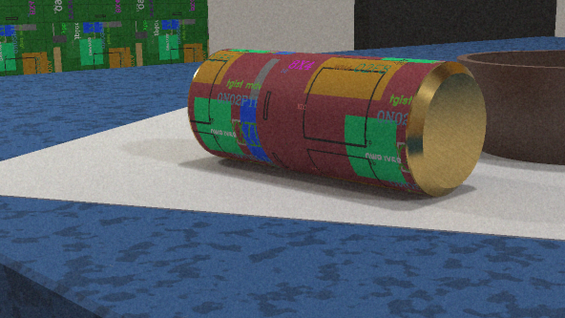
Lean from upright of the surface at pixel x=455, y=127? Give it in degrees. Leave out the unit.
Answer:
0
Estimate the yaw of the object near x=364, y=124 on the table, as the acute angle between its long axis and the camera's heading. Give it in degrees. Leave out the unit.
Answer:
46
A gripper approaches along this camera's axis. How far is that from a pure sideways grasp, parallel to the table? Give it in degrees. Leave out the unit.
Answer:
11
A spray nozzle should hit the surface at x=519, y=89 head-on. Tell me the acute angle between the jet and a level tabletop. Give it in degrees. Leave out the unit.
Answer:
4
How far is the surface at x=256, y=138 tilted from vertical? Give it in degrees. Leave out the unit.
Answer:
21
